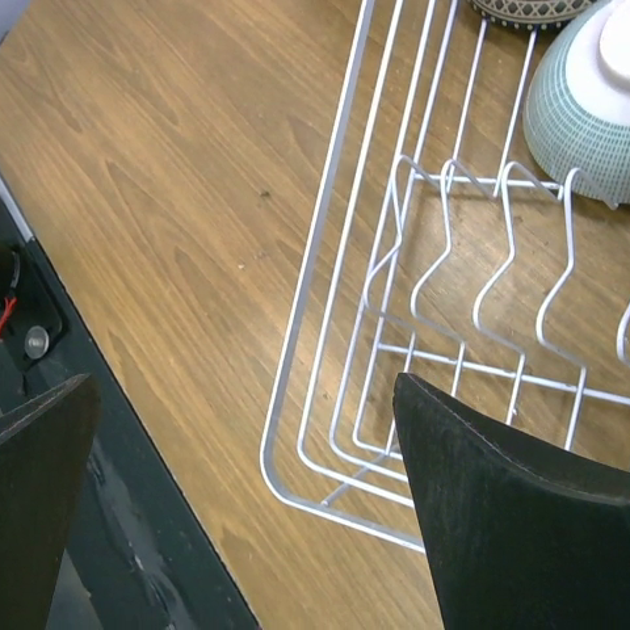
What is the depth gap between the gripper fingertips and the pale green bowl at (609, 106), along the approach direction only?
Approx. 14 centimetres.
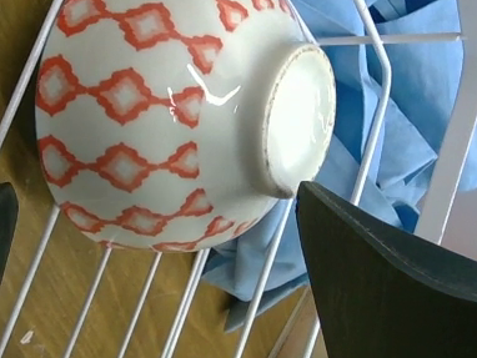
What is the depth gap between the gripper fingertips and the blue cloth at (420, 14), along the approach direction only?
Approx. 12 centimetres.
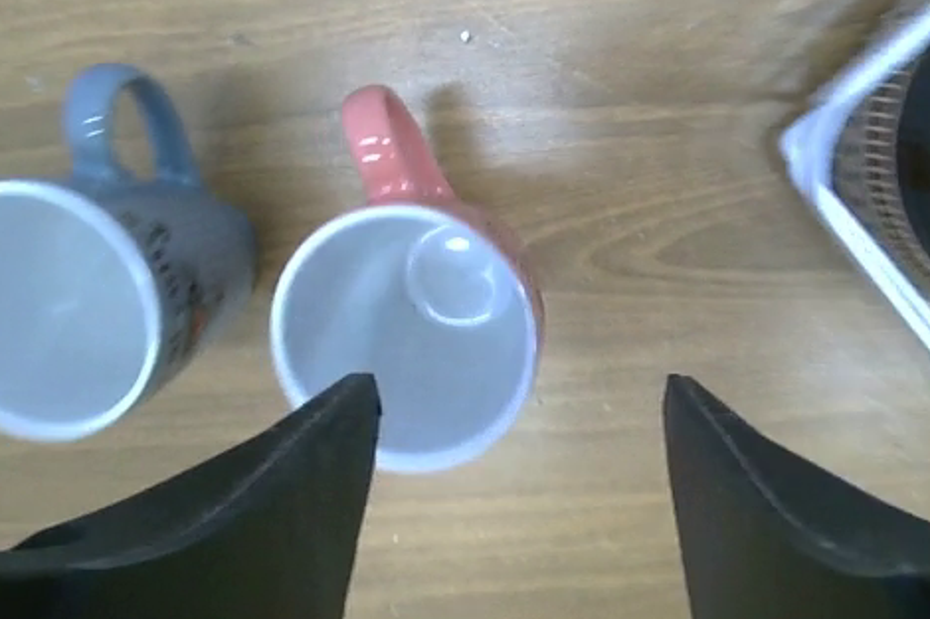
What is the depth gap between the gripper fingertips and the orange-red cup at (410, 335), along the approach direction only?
Approx. 7 centimetres.
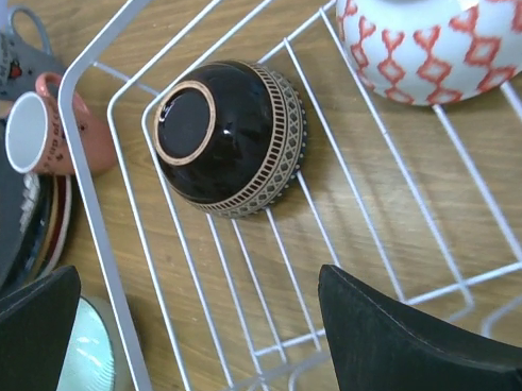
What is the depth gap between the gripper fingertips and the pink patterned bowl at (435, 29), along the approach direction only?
Approx. 11 centimetres.
